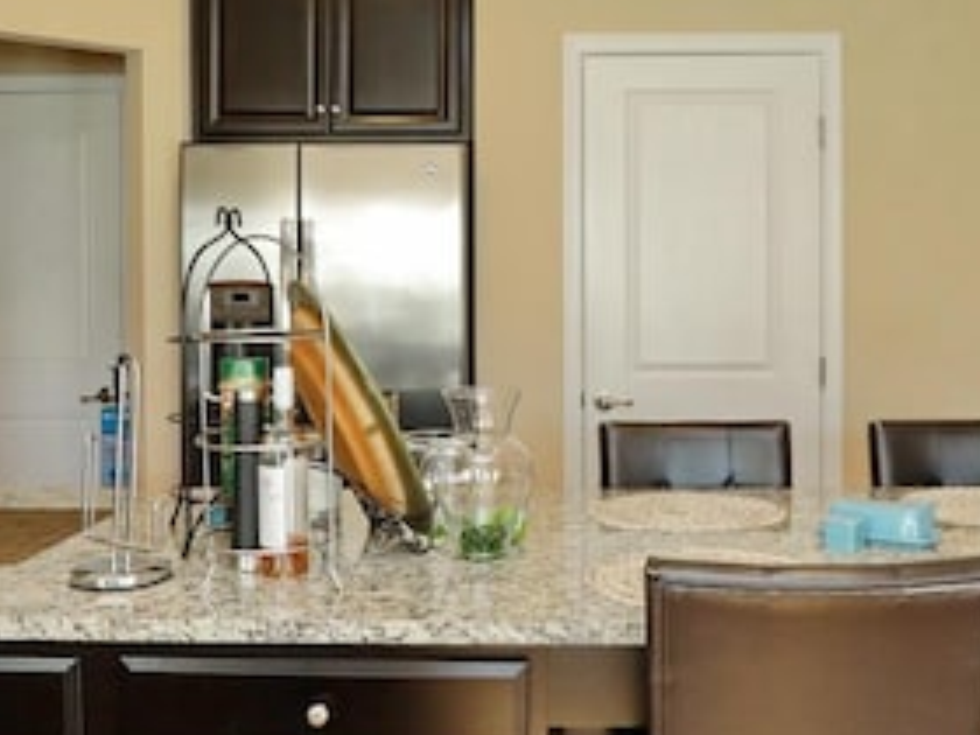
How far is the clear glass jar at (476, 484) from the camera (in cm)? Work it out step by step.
Endpoints: (461, 387), (492, 561)
True size ≈ 27.4 cm
Apparent size = √((492 − 461)² + (561 − 387)²) = 177 px
Focal length ≈ 1300 px
Depth = focal length × true size / apparent size = 1300 × 27.4 / 177 = 201.2 cm
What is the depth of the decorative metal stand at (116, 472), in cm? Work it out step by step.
Endpoints: (122, 353), (120, 594)
True size ≈ 35.2 cm
Apparent size = √((122 − 120)² + (594 − 353)²) = 241 px
Depth = focal length × true size / apparent size = 1300 × 35.2 / 241 = 189.9 cm
